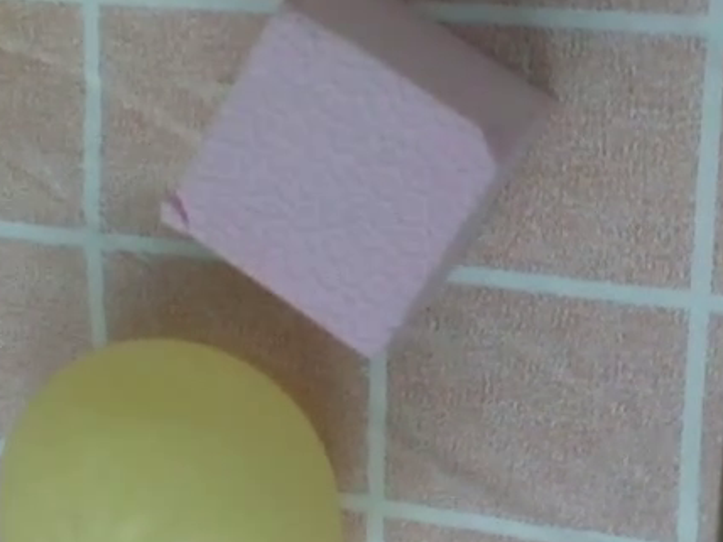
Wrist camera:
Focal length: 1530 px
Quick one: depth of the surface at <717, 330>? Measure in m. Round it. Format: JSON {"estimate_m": 0.22}
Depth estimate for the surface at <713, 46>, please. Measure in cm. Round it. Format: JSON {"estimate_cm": 21}
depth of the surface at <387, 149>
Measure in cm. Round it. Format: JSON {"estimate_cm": 19}
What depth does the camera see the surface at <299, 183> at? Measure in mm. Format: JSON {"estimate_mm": 197}
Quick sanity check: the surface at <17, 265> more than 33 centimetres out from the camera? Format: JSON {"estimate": false}
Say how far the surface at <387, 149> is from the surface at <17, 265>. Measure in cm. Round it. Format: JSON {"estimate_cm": 9}
